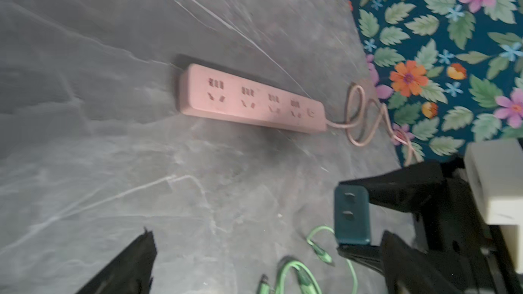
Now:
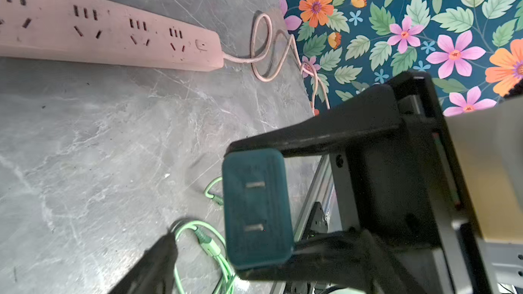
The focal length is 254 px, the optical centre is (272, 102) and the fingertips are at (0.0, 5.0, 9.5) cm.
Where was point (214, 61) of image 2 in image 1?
[319, 125]
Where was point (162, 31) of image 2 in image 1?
[287, 103]
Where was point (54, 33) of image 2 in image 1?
[233, 105]
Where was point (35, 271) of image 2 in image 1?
[203, 263]
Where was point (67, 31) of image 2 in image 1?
[239, 104]
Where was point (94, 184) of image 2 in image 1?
[237, 210]
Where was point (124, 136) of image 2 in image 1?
[256, 177]
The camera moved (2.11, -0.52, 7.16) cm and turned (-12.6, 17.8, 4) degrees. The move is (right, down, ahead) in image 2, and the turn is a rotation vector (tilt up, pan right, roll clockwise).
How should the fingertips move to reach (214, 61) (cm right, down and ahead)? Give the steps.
Same point in image 1: (319, 125)
Lens distortion: small
Corrected for the turn = (319, 125) rotated by (12.6, -17.8, -4) degrees = (239, 68)
Parallax in x = 239 - 214 = 25 px
Pixels from centre = 239 - 272 = -33 px
Depth = (focal length * move right - pixels from centre * move ahead) / parallax = (254 * 2.11 - (-33) * 7.16) / 25 = (535.94 - (-236.28)) / 25 = 772.22 / 25 = 30.9 cm
Right of the camera ~ -7.1 cm
Down from the camera ~ -4.7 cm
Offset = (right, down, depth) - fingertips = (-7.1, -4.7, 30.9) - (0.0, 5.0, 9.5) = (-7.1, -9.7, 21.4) cm
Between the fingers? no
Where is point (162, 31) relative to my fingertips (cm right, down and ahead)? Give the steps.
Same point in image 1: (287, 103)
Lens distortion: small
Corrected for the turn = (287, 103) rotated by (12.6, -17.8, -4) degrees = (204, 47)
Parallax in x = 204 - 162 = 42 px
Pixels from centre = 204 - 272 = -68 px
Depth = (focal length * move right - pixels from centre * move ahead) / parallax = (254 * 2.11 - (-68) * 7.16) / 42 = (535.94 - (-486.88)) / 42 = 1022.82 / 42 = 24.4 cm
Right of the camera ~ -10.6 cm
Down from the camera ~ -6.4 cm
Offset = (right, down, depth) - fingertips = (-10.6, -6.4, 24.4) - (0.0, 5.0, 9.5) = (-10.6, -11.4, 14.9) cm
Between the fingers? no
